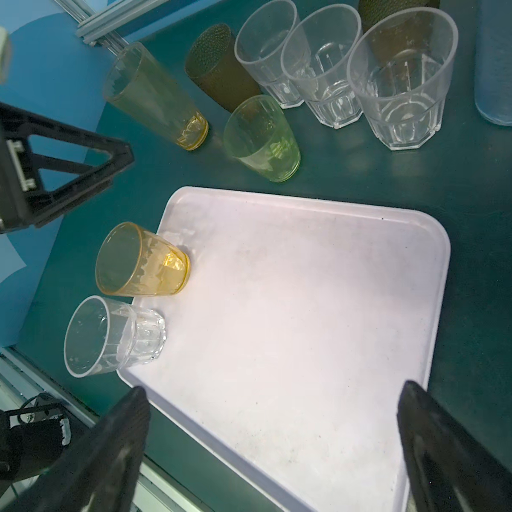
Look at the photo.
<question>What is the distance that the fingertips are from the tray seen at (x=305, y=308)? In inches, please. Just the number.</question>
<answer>9</answer>
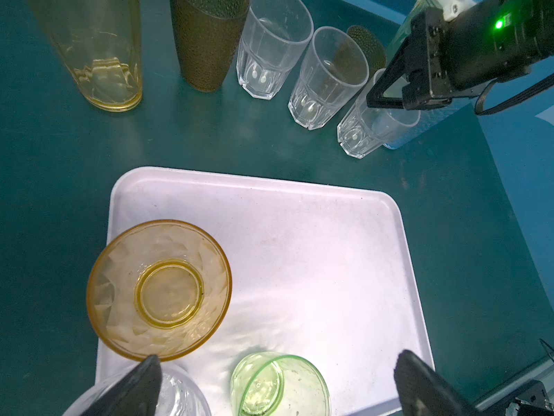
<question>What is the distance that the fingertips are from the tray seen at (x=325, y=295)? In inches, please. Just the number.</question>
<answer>8</answer>
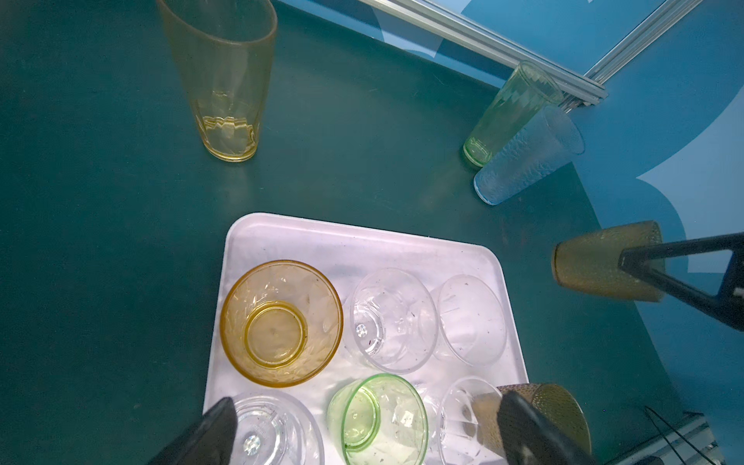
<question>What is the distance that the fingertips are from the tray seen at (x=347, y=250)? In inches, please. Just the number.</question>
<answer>9</answer>
